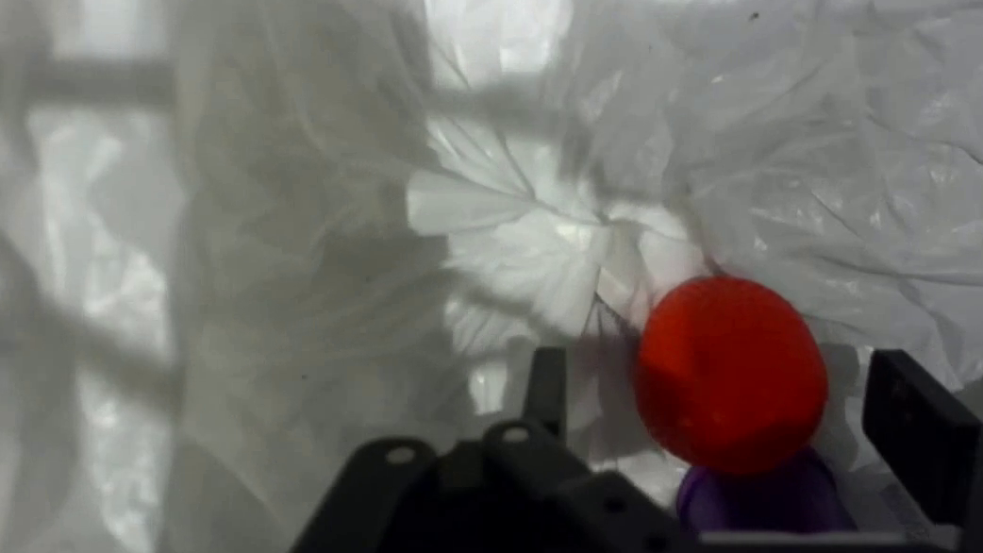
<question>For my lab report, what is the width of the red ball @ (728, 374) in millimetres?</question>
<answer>Probably around 43 mm.</answer>
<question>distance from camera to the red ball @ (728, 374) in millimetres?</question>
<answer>Somewhere near 149 mm.</answer>
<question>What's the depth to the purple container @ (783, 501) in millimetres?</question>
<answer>163 mm.</answer>
